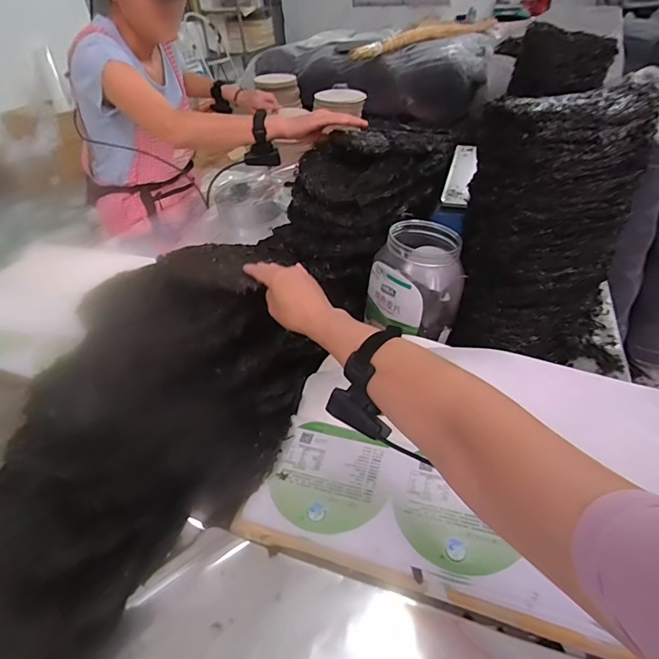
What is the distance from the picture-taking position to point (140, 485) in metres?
0.499

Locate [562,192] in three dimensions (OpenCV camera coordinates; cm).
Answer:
(27.6, -16.3, 49.8)

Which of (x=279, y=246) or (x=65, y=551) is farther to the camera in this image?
(x=279, y=246)

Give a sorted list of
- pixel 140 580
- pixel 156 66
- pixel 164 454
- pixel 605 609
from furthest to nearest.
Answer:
pixel 156 66 → pixel 164 454 → pixel 140 580 → pixel 605 609

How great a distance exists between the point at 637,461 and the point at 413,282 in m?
0.375

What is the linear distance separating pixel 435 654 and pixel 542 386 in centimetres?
34.5

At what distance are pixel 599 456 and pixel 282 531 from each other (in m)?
0.432

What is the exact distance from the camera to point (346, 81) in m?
1.437

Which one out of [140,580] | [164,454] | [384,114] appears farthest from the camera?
[384,114]

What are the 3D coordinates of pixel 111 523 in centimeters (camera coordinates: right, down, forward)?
(-23.6, 21.1, 46.8)

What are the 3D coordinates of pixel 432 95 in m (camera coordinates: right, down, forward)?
(0.349, -0.788, 1.431)

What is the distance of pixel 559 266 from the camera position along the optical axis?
557 millimetres

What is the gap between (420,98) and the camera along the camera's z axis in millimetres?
1455

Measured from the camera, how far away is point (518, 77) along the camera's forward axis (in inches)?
40.30

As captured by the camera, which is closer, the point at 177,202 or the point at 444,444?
the point at 444,444

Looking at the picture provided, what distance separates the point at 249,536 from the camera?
1.649ft

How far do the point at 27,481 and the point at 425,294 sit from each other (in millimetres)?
539

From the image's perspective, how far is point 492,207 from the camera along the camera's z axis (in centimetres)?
55.3

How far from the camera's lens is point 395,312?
2.132 feet

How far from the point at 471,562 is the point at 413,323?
321mm

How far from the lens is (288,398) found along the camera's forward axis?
578 millimetres

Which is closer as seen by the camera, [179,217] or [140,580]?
[140,580]

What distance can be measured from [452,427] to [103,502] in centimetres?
39.7
